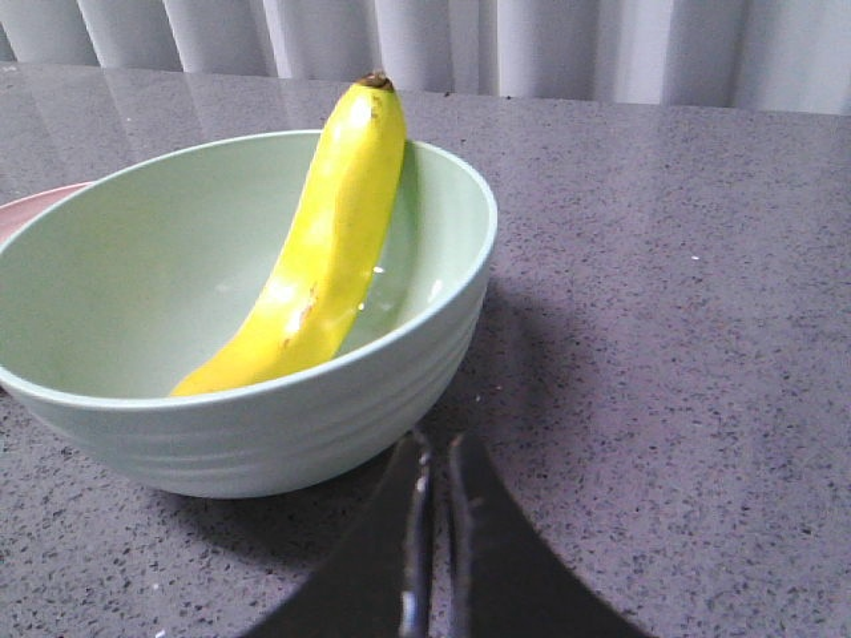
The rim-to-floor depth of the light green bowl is 8.0 cm.
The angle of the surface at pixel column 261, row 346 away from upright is 75 degrees.
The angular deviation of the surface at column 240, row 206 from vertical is 21 degrees.
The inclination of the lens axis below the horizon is 37 degrees.
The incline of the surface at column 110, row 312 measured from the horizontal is 71 degrees.
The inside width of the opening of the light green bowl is 19.0 cm.
